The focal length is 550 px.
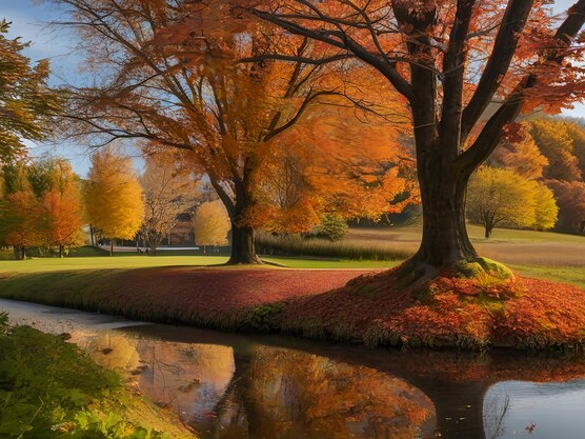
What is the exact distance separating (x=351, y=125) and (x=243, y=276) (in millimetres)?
6186

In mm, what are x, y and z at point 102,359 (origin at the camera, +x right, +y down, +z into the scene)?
(-3431, 2529, 9950)

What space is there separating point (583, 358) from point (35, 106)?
32.4 feet

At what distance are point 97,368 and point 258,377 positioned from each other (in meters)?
3.47

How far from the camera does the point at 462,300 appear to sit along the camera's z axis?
10.9m

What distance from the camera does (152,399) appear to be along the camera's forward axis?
706 centimetres

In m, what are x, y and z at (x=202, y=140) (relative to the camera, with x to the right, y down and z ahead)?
(-2.93, -2.58, 17.89)

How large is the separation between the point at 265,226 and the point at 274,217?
120cm

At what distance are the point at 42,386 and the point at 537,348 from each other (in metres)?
8.82

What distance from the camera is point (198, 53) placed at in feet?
37.2

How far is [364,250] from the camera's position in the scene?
27376 millimetres

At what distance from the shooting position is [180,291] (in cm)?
1572

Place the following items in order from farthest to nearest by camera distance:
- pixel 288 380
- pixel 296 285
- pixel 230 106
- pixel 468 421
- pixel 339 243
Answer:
pixel 339 243 → pixel 230 106 → pixel 296 285 → pixel 288 380 → pixel 468 421

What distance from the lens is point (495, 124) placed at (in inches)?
453

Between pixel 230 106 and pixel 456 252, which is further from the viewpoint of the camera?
pixel 230 106

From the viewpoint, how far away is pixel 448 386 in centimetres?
781

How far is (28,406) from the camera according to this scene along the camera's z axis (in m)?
3.27

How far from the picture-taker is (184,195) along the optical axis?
179ft

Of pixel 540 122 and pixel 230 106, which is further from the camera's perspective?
pixel 540 122

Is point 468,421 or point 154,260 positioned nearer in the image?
point 468,421

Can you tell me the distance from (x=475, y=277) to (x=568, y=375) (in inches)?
130

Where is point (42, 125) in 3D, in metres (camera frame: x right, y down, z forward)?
(-4.00, -1.50, 8.83)

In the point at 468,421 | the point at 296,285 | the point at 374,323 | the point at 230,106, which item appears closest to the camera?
the point at 468,421
